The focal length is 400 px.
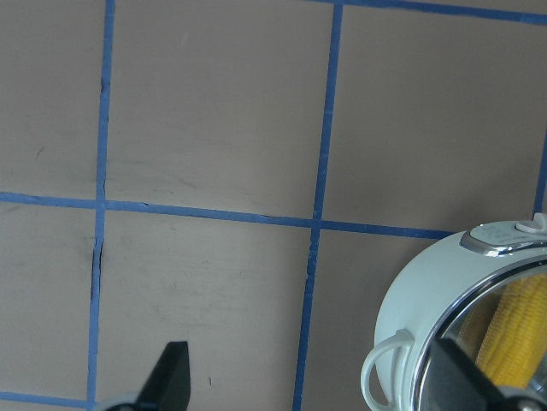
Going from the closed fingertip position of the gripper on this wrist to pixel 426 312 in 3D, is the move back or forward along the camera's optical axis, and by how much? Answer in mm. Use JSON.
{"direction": "forward", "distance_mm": 169}

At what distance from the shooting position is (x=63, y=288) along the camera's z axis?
17.49 inches

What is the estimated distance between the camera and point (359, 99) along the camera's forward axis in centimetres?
42.1

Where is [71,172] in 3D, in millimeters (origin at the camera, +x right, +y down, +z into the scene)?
(-225, -35, 432)

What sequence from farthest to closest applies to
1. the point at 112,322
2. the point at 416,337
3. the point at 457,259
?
the point at 112,322, the point at 457,259, the point at 416,337

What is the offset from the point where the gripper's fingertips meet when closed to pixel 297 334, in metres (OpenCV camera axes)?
(0.010, 0.087, 0.285)

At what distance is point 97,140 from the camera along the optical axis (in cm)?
42.8

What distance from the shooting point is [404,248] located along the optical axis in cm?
43.6

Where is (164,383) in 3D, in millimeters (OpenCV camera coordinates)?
(-33, 52, 116)

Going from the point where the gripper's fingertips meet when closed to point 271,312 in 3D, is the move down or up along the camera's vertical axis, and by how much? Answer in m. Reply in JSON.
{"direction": "down", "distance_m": 0.062}

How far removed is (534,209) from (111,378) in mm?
511

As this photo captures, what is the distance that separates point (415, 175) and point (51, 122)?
1.306 feet

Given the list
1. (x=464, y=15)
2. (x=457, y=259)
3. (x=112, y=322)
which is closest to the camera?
(x=457, y=259)

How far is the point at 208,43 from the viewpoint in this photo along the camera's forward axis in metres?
0.417

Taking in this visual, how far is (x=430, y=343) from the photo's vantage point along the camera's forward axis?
311 mm

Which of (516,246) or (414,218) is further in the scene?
(414,218)

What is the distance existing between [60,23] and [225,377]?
425 millimetres

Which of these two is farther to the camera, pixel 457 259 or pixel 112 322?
pixel 112 322

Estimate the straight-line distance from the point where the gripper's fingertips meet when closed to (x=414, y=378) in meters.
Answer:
0.197

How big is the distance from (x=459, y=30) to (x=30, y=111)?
46.5 centimetres

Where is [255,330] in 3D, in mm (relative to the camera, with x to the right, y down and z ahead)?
(-25, 141, 446)

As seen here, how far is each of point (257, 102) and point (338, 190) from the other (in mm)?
128

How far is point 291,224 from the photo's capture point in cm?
43.4

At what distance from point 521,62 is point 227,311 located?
0.414 m

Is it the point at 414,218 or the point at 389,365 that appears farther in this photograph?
the point at 414,218

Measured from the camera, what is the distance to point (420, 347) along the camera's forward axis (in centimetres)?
31.5

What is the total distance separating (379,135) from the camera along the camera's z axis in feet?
1.392
